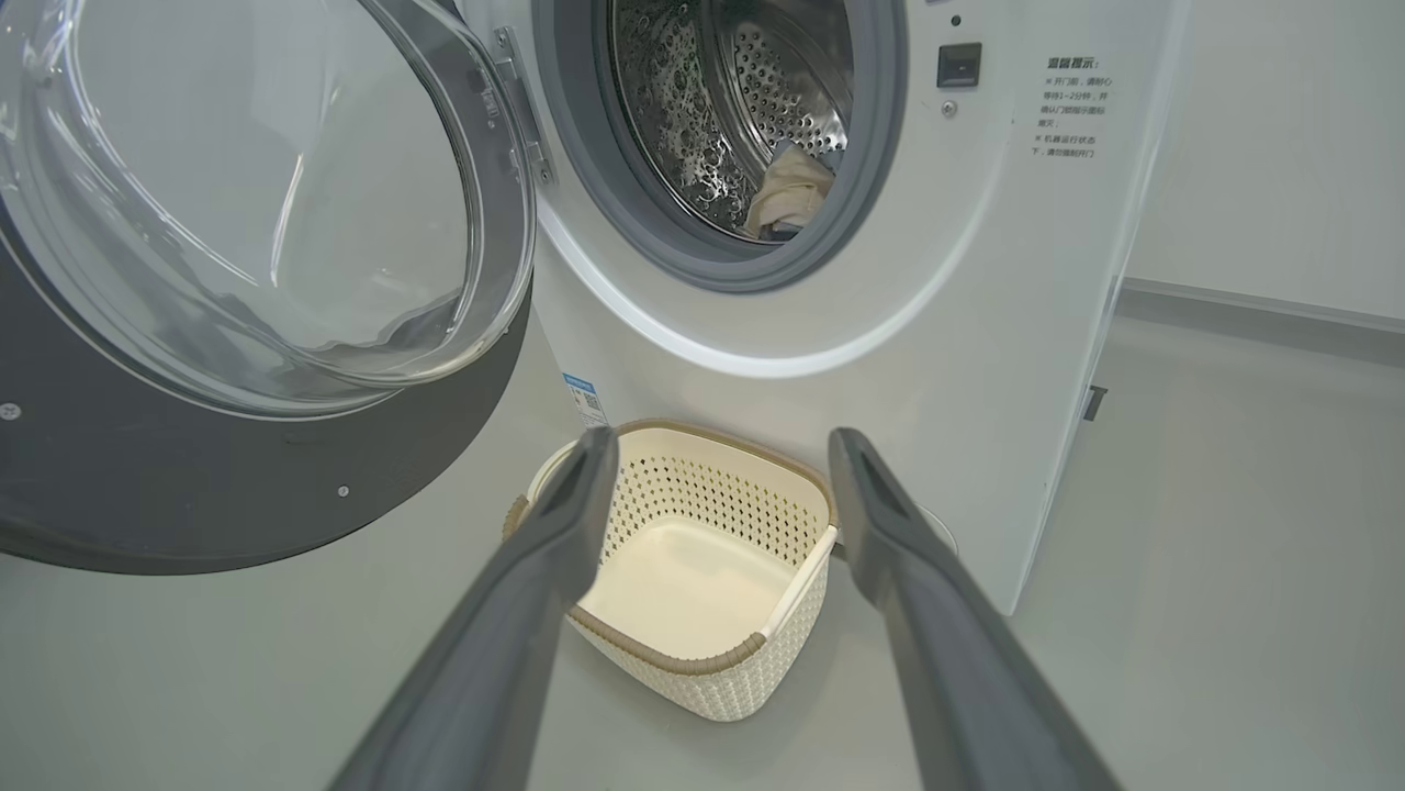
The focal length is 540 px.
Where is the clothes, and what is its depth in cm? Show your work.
Location: (789, 189)
Edges: (772, 233), (810, 156)
Size in pixels = √((810 - 772)² + (233 - 156)²) = 86 px
Physical size ≈ 8.1 cm
Depth = focal length · physical size / size in pixels = 540 · 8.1 / 86 = 50.9 cm
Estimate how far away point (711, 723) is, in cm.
48.7
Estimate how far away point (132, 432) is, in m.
0.256
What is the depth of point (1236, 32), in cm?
60.3
